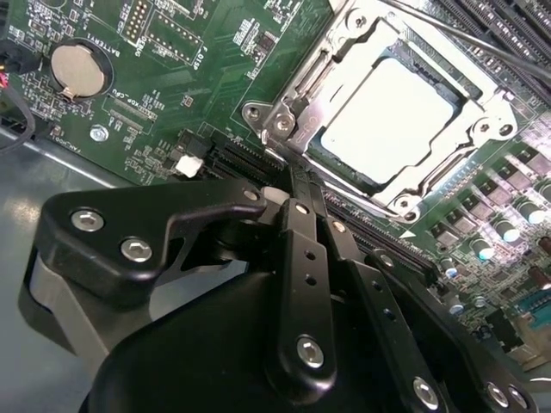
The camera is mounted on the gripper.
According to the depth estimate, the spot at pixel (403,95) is 13.1cm from the camera.
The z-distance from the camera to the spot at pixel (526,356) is 19.5cm.
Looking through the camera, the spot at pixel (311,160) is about 15.1cm away.
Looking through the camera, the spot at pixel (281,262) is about 8.7cm away.
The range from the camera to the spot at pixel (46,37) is 13.0cm.
